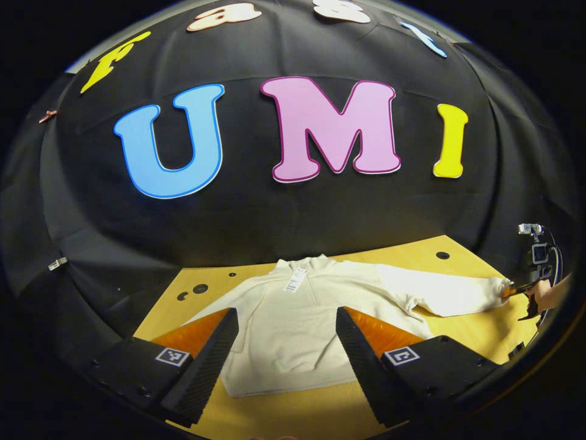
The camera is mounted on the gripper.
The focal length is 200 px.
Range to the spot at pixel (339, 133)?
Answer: about 0.422 meters
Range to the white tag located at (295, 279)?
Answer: about 0.572 meters
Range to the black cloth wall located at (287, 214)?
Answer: about 0.549 meters
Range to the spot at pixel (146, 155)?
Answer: about 0.395 meters
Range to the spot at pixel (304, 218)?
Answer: about 0.562 meters
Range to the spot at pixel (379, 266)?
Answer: about 0.546 meters
